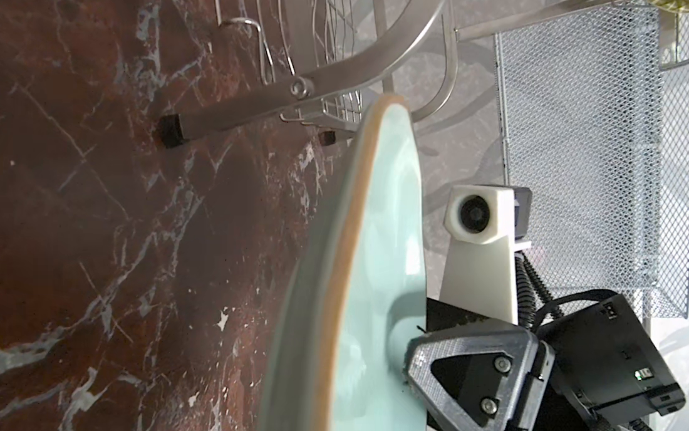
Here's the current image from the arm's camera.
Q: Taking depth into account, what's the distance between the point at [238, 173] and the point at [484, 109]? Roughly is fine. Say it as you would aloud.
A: Four hundred forty-eight millimetres.
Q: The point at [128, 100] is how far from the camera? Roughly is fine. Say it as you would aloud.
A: One hundred ninety-six millimetres.
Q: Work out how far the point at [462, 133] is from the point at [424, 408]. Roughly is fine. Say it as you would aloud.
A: Four hundred eighty-nine millimetres.
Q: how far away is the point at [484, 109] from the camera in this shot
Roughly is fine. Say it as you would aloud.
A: Six hundred thirty-six millimetres.
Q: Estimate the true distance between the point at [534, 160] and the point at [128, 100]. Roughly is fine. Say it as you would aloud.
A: Five hundred sixty-five millimetres.
